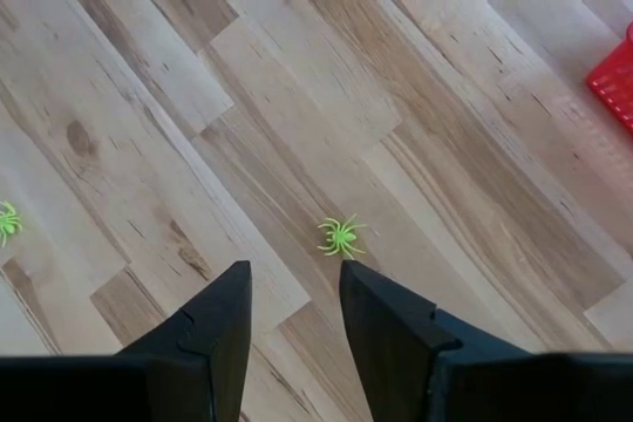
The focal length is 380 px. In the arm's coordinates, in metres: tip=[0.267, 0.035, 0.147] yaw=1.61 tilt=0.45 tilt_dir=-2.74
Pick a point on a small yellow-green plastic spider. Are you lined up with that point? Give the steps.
Small yellow-green plastic spider: at (342, 236)
Going straight down, the gripper lands at: (318, 253)
Error right in the picture ≈ 0.017 m
Error up in the picture ≈ 0.012 m
Picture right, in the arm's axes = (cos(yaw), sin(yaw)) = (cos(1.61), sin(1.61)) = (-0.039, 0.999)
Picture up, in the arm's axes = (-sin(yaw), cos(yaw)) = (-0.999, -0.039)
Move = error right · picture right + error up · picture up = 0.017 · (-0.039, 0.999) + 0.012 · (-0.999, -0.039) = (-0.013, 0.017) m
Target = tip + move = (0.267, 0.035) + (-0.013, 0.017) = (0.254, 0.052) m
Distance to move = √((-0.013)² + 0.017²) = 0.021 m
Lined up (within 0.02 m)? 0.021 ≥ 0.02, so no
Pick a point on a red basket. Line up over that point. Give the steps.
Red basket: at (611, 77)
Going straight down, the gripper lands at: (318, 253)
Error right in the picture ≈ 0.181 m
Error up in the picture ≈ 0.110 m
Picture right, in the arm's axes = (cos(yaw), sin(yaw)) = (cos(1.61), sin(1.61)) = (-0.039, 0.999)
Picture up, in the arm's axes = (-sin(yaw), cos(yaw)) = (-0.999, -0.039)
Move = error right · picture right + error up · picture up = 0.181 · (-0.039, 0.999) + 0.110 · (-0.999, -0.039) = (-0.117, 0.177) m
Target = tip + move = (0.267, 0.035) + (-0.117, 0.177) = (0.150, 0.212) m
Distance to move = √((-0.117)² + 0.177²) = 0.212 m
Lined up before the move (within 0.02 m)? 0.212 ≥ 0.02, so no
